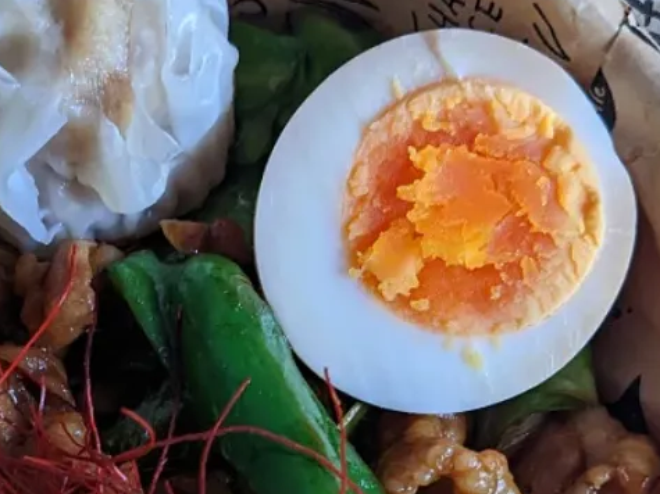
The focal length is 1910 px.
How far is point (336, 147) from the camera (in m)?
0.23
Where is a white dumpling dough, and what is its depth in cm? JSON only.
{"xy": [71, 68], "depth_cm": 22.9}
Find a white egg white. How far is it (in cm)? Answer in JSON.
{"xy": [360, 312], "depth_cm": 22.6}
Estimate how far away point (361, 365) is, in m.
0.23
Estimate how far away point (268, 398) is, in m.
0.22
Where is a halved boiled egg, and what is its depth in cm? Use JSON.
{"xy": [443, 224], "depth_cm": 22.4}
